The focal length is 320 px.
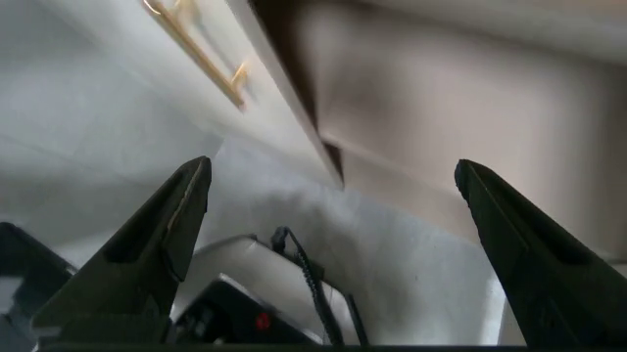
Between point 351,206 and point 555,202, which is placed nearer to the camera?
point 555,202

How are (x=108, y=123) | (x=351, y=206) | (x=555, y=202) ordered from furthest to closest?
(x=351, y=206), (x=108, y=123), (x=555, y=202)

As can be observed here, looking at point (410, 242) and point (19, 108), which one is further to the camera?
point (410, 242)

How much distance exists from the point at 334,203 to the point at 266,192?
19.9 cm

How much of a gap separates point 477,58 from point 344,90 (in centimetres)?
19.2

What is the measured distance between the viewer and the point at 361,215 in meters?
0.815

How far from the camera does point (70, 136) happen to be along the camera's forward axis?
22.13 inches

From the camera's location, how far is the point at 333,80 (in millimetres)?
494

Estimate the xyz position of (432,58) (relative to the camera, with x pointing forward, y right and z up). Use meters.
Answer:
(0.469, 0.174, 0.171)

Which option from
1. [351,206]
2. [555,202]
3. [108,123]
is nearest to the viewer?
[555,202]

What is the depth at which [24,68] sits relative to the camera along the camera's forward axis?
1.512 feet

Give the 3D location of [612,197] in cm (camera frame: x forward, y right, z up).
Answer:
(36.4, 34.0, -2.6)

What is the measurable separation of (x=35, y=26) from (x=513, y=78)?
0.669 meters

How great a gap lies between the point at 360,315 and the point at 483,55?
60.4 centimetres

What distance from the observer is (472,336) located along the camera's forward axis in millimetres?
679

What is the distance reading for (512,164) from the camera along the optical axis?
40.2cm

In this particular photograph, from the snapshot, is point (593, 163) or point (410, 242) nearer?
point (593, 163)

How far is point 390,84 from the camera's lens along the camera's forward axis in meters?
0.474

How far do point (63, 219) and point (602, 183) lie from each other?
2.851 ft

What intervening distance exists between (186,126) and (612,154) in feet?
2.562

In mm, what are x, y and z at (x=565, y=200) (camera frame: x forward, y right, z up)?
(375, 296, -31)

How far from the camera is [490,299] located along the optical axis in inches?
26.99

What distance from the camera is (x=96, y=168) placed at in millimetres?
636
